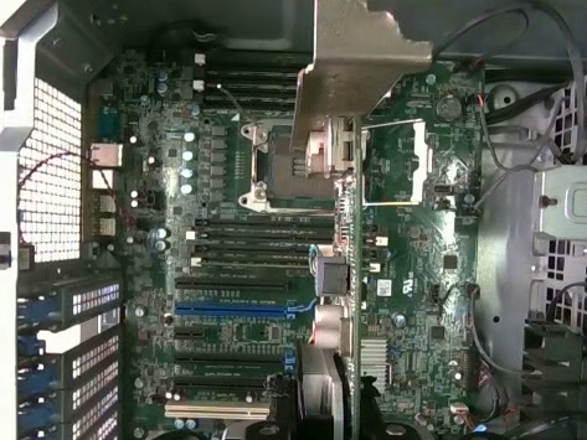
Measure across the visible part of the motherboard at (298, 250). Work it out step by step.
Actual size: about 29.4 cm
Edges: (107, 247), (474, 253)
Size in the image = sqrt((474 - 107)^2 + (253 - 247)^2) = 367 px
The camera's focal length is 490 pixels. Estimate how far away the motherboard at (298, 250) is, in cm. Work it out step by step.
Distance = focal length * actual size / size in the image = 490 * 29.4 / 367 = 39.3 cm
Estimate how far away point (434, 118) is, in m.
0.392
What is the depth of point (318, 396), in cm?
13.1
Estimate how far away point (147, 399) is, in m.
0.391
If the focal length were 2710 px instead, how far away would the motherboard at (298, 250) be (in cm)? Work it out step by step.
Distance = focal length * actual size / size in the image = 2710 * 29.4 / 367 = 217.1 cm
